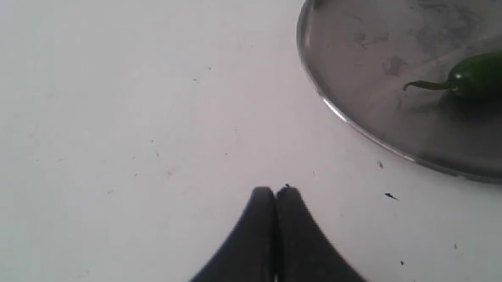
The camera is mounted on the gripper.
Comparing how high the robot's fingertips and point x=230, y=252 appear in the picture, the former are higher.
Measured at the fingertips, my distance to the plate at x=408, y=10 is 27.8 cm.
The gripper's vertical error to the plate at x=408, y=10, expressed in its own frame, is 2.4 cm up.
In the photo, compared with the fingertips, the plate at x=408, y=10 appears higher.
